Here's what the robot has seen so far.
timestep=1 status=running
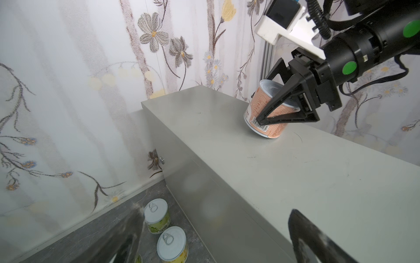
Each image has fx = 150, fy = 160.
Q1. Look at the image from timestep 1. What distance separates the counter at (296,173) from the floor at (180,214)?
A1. Approximately 44.6 cm.

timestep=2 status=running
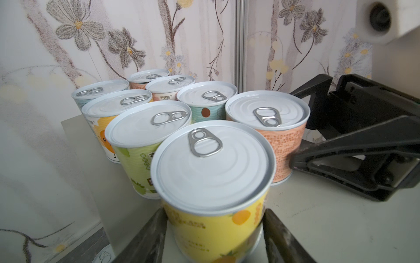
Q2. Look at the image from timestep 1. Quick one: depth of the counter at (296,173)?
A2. Approximately 19.2 cm.

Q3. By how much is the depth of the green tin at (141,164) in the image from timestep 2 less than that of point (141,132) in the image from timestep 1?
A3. 44.2 cm.

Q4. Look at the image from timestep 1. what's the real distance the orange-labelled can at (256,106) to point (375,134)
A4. Approximately 69.1 cm.

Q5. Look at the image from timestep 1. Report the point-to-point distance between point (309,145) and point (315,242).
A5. Approximately 20.2 cm.

